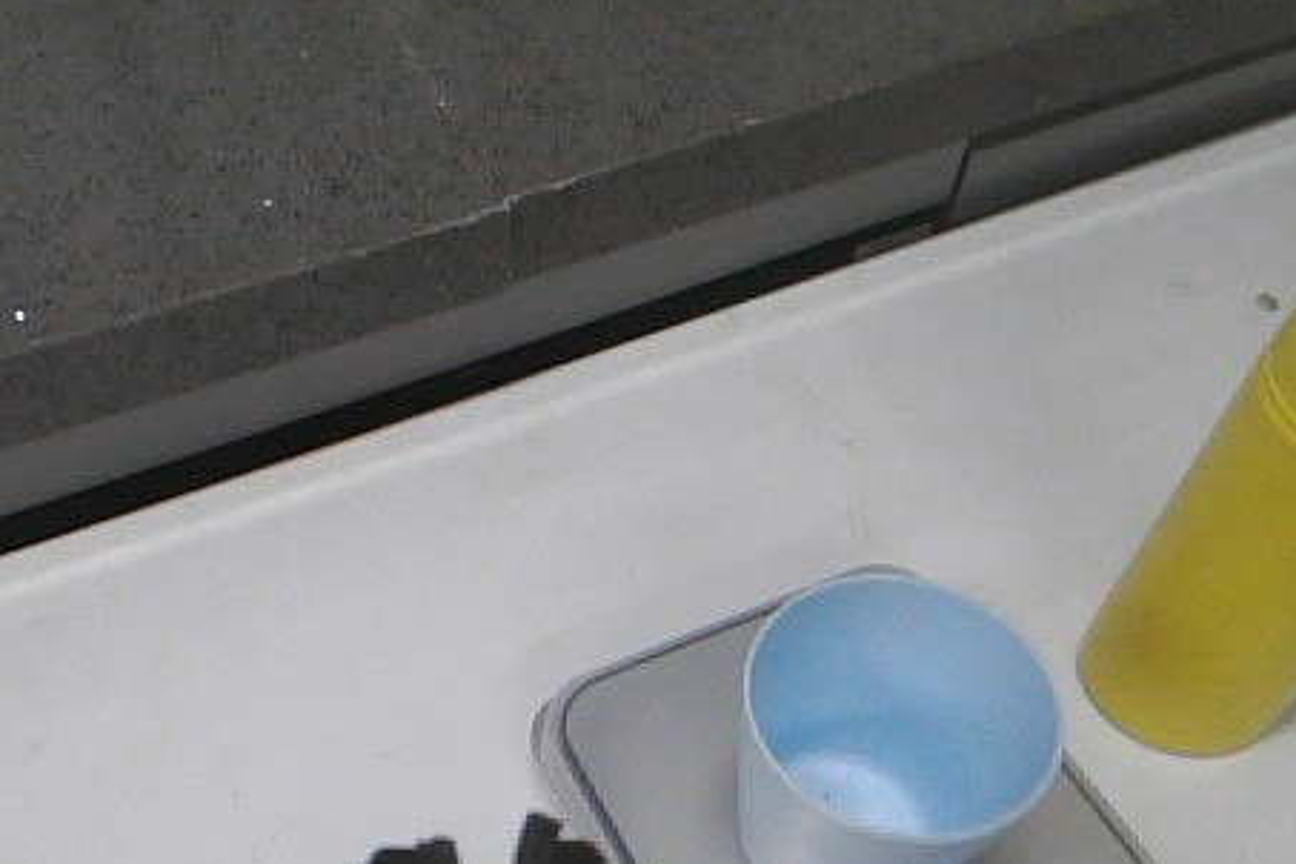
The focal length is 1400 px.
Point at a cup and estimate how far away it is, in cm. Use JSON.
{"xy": [902, 733], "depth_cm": 38.3}
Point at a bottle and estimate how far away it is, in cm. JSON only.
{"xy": [1265, 562], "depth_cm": 38.7}
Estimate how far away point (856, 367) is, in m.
0.570
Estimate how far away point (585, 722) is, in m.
0.433
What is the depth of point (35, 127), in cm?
51.0
